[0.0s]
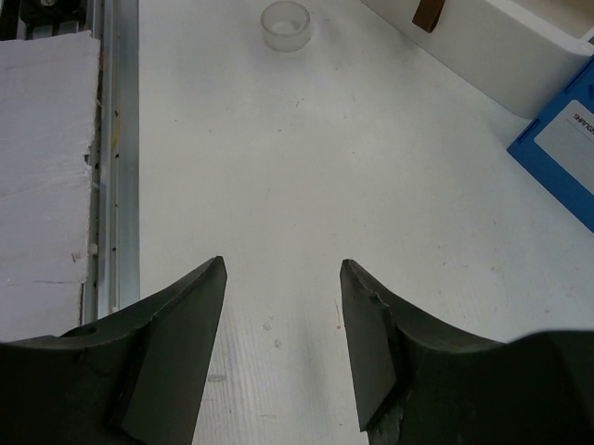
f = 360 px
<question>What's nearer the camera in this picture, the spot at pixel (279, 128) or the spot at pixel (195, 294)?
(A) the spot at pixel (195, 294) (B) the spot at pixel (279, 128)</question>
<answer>(A) the spot at pixel (195, 294)</answer>
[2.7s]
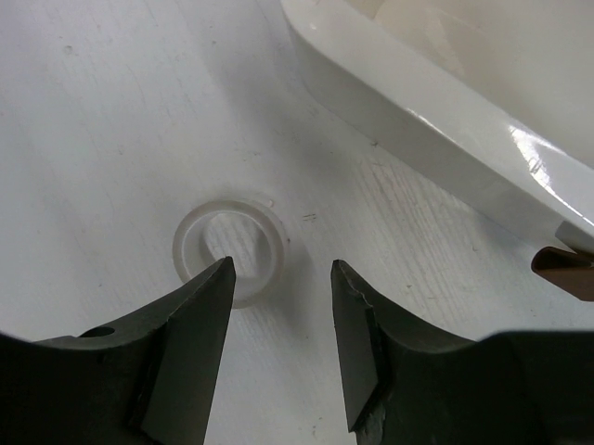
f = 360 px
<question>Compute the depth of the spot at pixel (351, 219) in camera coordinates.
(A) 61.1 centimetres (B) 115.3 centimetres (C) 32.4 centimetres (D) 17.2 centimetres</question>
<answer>(D) 17.2 centimetres</answer>
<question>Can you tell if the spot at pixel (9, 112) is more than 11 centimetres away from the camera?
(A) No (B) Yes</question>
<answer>(B) Yes</answer>
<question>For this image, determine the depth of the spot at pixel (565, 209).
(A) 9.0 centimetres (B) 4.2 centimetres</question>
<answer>(A) 9.0 centimetres</answer>
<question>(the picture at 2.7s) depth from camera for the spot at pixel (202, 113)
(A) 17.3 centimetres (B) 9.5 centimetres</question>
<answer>(A) 17.3 centimetres</answer>
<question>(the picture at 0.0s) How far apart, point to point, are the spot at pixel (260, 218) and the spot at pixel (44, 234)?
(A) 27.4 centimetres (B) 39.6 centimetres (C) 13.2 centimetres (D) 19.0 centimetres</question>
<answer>(D) 19.0 centimetres</answer>
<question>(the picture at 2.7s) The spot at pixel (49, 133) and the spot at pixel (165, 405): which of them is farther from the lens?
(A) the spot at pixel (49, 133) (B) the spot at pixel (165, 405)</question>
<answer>(A) the spot at pixel (49, 133)</answer>
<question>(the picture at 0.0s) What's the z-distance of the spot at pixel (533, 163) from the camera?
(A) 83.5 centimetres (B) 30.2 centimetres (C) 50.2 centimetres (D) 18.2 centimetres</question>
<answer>(B) 30.2 centimetres</answer>
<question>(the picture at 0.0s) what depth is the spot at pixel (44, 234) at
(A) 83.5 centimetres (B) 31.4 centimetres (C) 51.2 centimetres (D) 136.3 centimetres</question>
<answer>(B) 31.4 centimetres</answer>
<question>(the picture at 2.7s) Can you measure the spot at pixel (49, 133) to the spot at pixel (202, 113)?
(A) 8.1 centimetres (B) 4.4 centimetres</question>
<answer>(A) 8.1 centimetres</answer>
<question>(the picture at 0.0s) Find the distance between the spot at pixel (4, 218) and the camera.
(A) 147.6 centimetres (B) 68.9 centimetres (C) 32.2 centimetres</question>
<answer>(C) 32.2 centimetres</answer>
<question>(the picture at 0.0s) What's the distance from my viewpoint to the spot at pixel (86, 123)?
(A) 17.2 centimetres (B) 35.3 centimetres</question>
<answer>(B) 35.3 centimetres</answer>
